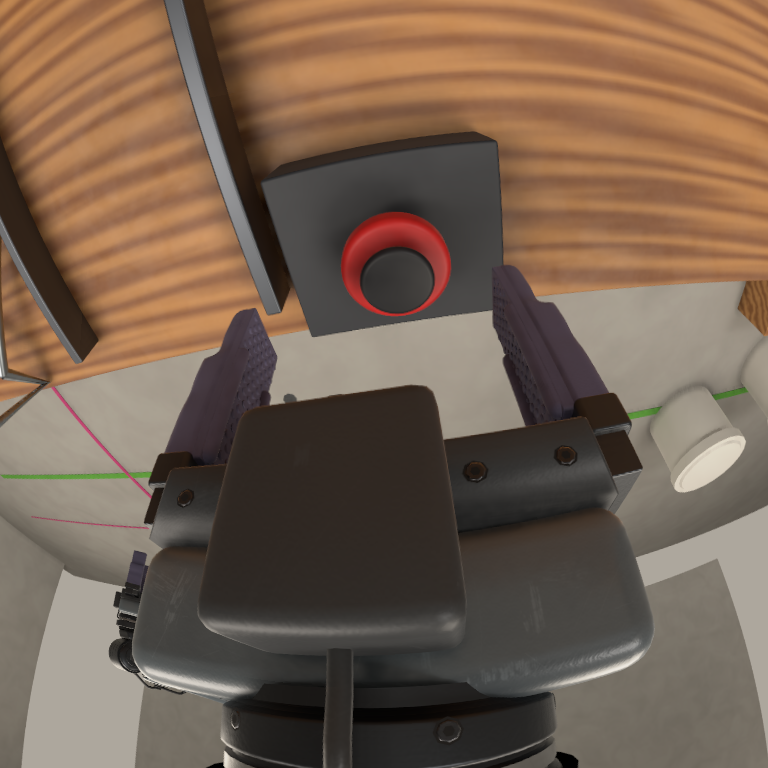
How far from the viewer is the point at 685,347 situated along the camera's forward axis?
52.22 inches

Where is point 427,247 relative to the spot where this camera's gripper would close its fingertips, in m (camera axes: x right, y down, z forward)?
(0.024, -0.037, 0.023)

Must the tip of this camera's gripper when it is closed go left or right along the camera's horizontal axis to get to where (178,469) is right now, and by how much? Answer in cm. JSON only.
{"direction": "left", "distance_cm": 4.5}

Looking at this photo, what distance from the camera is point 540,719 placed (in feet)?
0.130

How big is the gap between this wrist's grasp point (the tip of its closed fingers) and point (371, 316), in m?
0.092

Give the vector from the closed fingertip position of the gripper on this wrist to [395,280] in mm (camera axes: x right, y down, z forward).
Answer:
(8, -20, 21)

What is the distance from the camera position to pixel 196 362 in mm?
1348

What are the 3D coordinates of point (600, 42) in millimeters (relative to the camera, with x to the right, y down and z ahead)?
(141, -222, 153)

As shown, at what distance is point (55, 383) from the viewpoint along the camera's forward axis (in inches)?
13.53

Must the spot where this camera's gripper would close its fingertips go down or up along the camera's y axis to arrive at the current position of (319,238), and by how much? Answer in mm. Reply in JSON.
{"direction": "up", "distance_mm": 54}

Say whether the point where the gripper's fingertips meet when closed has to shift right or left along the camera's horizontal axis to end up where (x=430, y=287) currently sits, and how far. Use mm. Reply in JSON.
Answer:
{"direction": "right", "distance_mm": 25}

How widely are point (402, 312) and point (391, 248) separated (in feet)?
0.112

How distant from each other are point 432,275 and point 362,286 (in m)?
0.033

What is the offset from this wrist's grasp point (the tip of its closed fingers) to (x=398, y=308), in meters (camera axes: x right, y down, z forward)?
(0.010, -0.008, 0.032)

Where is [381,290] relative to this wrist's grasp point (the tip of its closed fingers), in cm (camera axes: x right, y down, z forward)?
(0.2, -1.6, 2.5)

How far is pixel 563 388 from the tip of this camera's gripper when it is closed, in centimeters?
8.6

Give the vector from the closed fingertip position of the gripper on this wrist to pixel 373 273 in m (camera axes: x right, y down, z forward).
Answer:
(-0.002, -0.022, 0.018)

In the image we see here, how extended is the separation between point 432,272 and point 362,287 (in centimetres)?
3.4

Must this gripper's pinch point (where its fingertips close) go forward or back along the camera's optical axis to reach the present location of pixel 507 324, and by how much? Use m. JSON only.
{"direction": "back", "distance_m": 0.025}

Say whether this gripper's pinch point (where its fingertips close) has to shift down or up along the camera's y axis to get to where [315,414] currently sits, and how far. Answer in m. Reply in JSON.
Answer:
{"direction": "down", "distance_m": 0.033}
